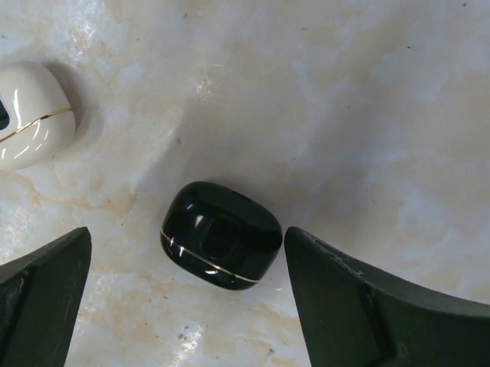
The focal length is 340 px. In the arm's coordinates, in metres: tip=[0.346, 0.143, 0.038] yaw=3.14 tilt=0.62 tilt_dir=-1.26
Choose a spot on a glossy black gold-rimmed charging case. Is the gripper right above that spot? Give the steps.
Glossy black gold-rimmed charging case: pixel (220, 234)
Going straight down, the gripper lands at: (187, 234)
Offset right in the picture ≈ 0.014 m
Offset up in the picture ≈ 0.002 m
Picture right, in the arm's axes = (cos(yaw), sin(yaw)) = (cos(3.14), sin(3.14)) = (-1.000, 0.002)
Picture up, in the arm's axes = (-sin(yaw), cos(yaw)) = (-0.002, -1.000)
Move = offset right × picture right + offset up × picture up = 0.014 × (-1.000, 0.002) + 0.002 × (-0.002, -1.000) = (-0.014, -0.002) m
New position = tip + move = (0.346, 0.143) + (-0.014, -0.002) = (0.332, 0.141) m
Length of the move = √((-0.014)² + (-0.002)²) = 0.014 m
Lined up (within 0.02 m)? 0.014 < 0.02, so yes
